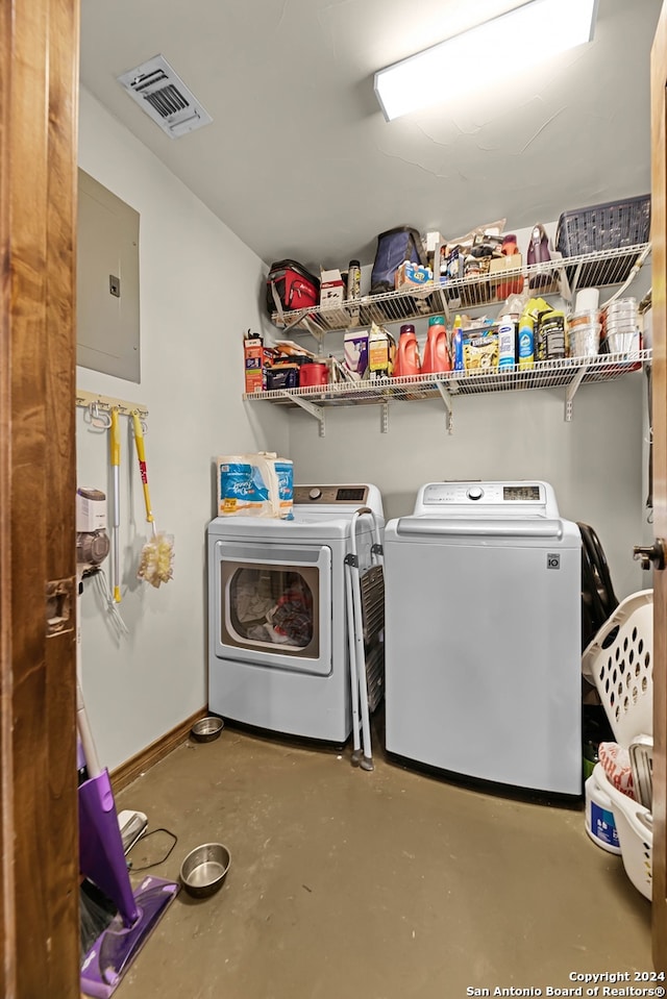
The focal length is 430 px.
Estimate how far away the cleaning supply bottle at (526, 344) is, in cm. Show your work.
Edge pixels: (525, 312), (525, 369)
Actual span ~ 26.8 cm
Span in pixels = 369 - 312 = 57 px
Depth = focal length * actual span / span in pixels = 430 * 26.8 / 57 = 202.2 cm
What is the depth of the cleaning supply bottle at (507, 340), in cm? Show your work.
Edge pixels: (507, 315), (506, 372)
Actual span ~ 26.6 cm
Span in pixels = sqrt((507 - 506)**2 + (372 - 315)**2) = 57 px
Depth = focal length * actual span / span in pixels = 430 * 26.6 / 57 = 200.7 cm
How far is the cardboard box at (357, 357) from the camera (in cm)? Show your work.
Edge pixels: (358, 329), (357, 378)
Actual span ~ 27.6 cm
Span in pixels = sqrt((358 - 357)**2 + (378 - 329)**2) = 49 px
Depth = focal length * actual span / span in pixels = 430 * 27.6 / 49 = 242.2 cm
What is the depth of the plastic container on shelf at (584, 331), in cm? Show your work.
Edge pixels: (584, 311), (584, 358)
Actual span ~ 20.8 cm
Span in pixels = 358 - 311 = 47 px
Depth = focal length * actual span / span in pixels = 430 * 20.8 / 47 = 190.3 cm
